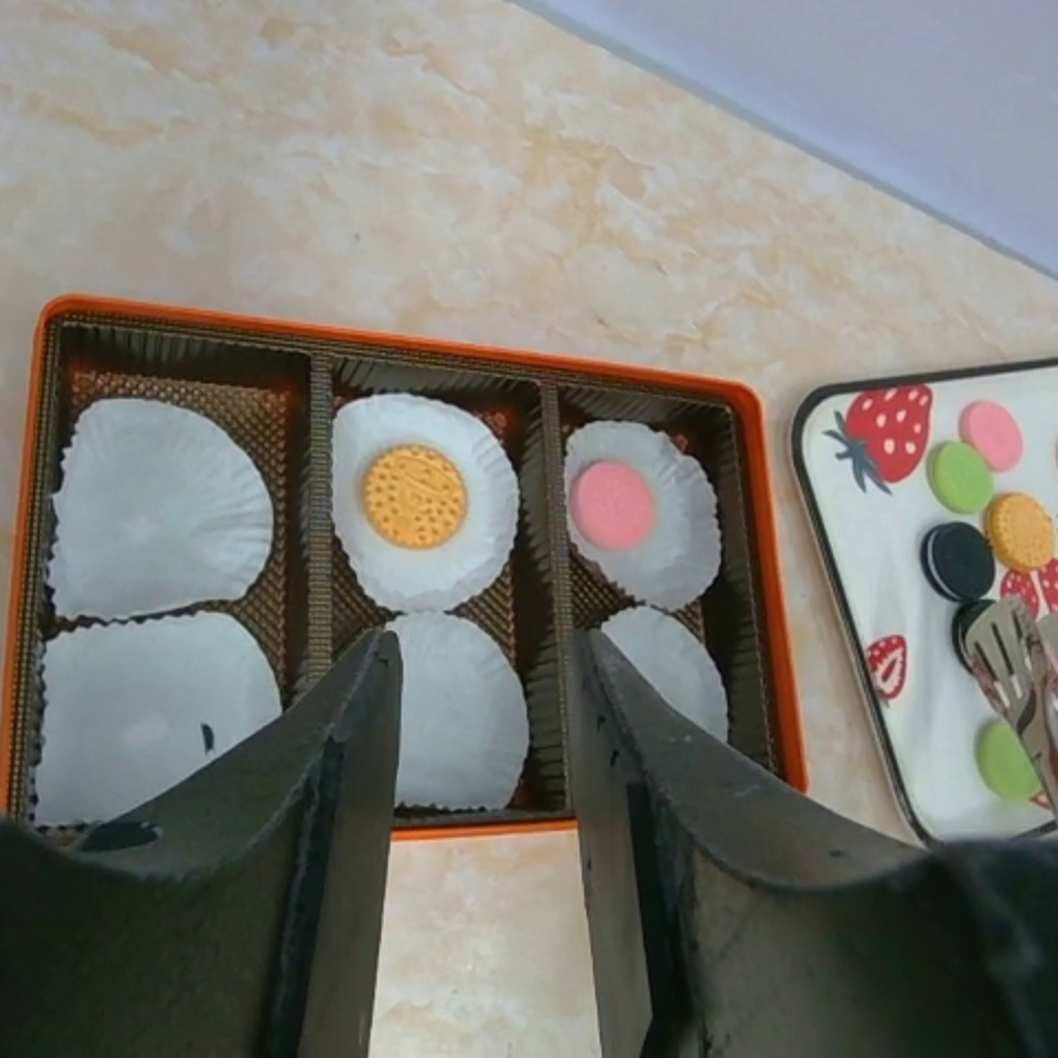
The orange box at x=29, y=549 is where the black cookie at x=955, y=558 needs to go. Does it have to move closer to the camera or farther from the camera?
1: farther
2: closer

2: closer

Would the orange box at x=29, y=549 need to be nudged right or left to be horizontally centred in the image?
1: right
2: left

1: right

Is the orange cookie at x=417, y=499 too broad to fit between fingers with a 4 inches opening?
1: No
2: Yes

1: No

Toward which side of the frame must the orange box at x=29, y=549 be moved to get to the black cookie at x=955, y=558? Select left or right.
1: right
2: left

1: right

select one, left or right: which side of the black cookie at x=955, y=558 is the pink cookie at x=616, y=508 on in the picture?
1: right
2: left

2: left

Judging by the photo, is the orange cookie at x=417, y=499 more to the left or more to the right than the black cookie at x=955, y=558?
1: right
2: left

2: left

